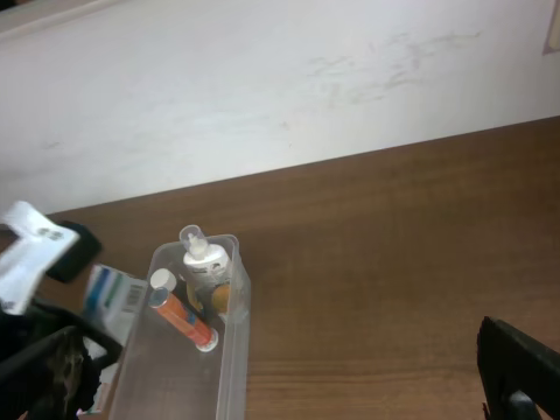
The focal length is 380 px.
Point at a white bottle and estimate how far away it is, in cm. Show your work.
Pixel: (205, 257)
Edge pixels: (188, 267), (217, 245)
Size in the image = √((217 − 188)² + (267 − 245)²) = 36 px
Actual size ≈ 5.1 cm
Depth = focal length × actual size ÷ size in the image = 380 × 5.1 ÷ 36 = 53.8 cm
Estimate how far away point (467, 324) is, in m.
0.468
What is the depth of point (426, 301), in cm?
50.3
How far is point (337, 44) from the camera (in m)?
0.568
